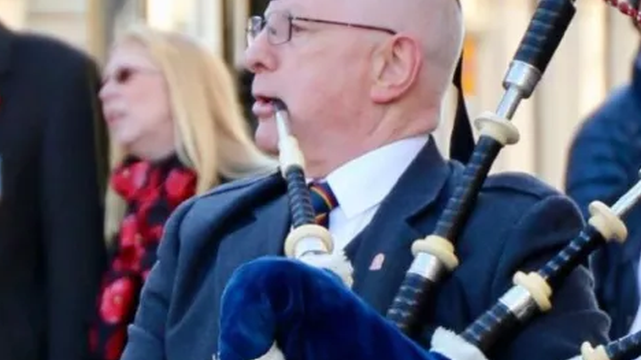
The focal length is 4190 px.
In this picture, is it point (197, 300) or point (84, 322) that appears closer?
point (197, 300)

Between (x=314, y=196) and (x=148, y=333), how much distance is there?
37 centimetres

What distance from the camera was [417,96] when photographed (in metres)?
6.12

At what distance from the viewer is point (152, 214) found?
11.1 m

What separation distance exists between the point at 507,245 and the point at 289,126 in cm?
43

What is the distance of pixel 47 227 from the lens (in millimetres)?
10351

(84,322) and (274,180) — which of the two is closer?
(274,180)

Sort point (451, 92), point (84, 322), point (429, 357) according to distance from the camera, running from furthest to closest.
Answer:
point (84, 322) → point (451, 92) → point (429, 357)

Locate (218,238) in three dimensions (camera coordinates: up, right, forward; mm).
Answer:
(-88, -152, 6259)

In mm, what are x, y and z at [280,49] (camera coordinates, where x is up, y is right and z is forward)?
(188, -58, 6066)

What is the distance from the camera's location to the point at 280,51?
6.07 meters

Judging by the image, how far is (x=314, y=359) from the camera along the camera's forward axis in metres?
5.31

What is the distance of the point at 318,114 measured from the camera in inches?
238

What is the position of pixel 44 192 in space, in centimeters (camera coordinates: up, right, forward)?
(-3, -68, 1035)

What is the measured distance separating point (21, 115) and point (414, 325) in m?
4.81

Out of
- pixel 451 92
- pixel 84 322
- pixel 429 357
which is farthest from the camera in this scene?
pixel 84 322

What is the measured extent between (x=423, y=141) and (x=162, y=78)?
5.37 meters

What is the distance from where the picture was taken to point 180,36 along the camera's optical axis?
38.5 ft

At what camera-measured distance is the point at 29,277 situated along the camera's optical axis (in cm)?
1038

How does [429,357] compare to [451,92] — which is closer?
[429,357]

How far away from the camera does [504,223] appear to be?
230 inches

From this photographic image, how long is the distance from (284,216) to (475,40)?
33998 millimetres

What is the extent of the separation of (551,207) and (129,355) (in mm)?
753
